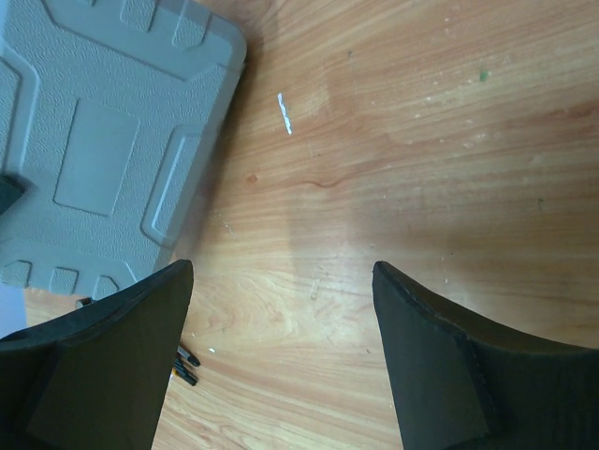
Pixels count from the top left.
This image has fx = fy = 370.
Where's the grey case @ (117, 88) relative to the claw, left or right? left
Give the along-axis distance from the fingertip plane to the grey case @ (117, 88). 10 cm
